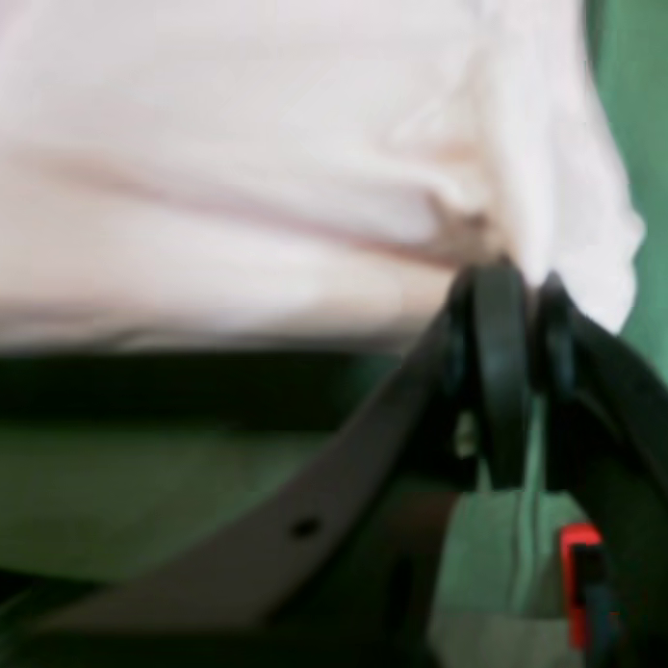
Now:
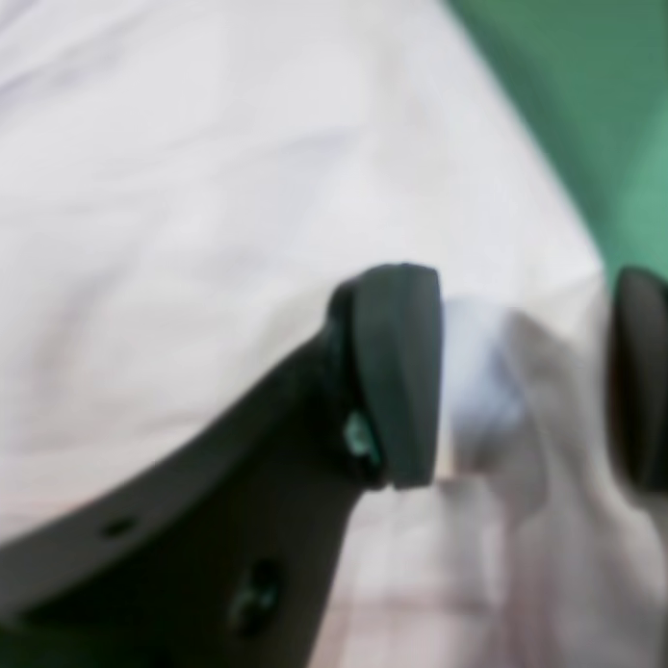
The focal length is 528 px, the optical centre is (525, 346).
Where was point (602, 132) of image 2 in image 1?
out of view
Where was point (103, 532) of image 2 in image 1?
on the gripper
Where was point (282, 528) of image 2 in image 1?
on the gripper
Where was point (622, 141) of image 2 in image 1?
out of view
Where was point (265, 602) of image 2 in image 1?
on the gripper
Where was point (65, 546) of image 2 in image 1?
on the gripper
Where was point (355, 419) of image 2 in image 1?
on the gripper
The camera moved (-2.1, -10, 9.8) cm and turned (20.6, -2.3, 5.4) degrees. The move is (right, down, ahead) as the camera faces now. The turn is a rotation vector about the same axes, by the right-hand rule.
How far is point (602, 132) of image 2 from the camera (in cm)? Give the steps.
Same point in image 1: out of view, so can't triangulate
Depth by eye ≈ 13.7 cm
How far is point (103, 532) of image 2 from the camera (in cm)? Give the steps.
Same point in image 1: it moves with the camera, so can't triangulate
Depth by eye ≈ 5.3 cm
